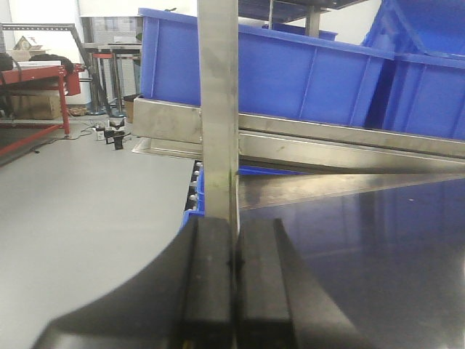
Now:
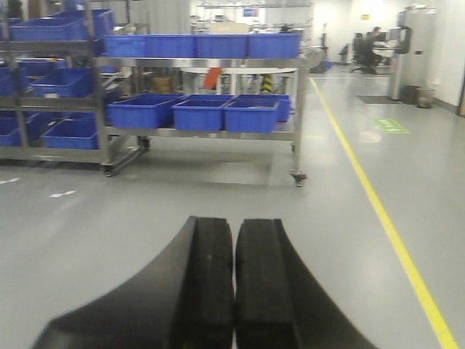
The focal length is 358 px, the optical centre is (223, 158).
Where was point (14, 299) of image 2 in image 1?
[14, 301]
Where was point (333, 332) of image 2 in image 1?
on the gripper
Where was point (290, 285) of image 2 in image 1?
on the gripper
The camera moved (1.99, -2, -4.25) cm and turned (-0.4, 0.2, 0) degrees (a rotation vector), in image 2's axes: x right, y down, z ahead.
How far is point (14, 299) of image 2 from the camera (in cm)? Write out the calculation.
Same point in image 1: (14, 301)
Lens distortion: small
Without the rotation = (14, 301) rotated by (0.4, -0.2, 0) degrees = (13, 298)
Shift in x = 13 − 14 = -1 px, too small to triangulate
Depth ≈ 144.1 cm
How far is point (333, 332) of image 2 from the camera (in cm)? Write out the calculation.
Same point in image 1: it moves with the camera, so can't triangulate
Depth ≈ 6.7 cm
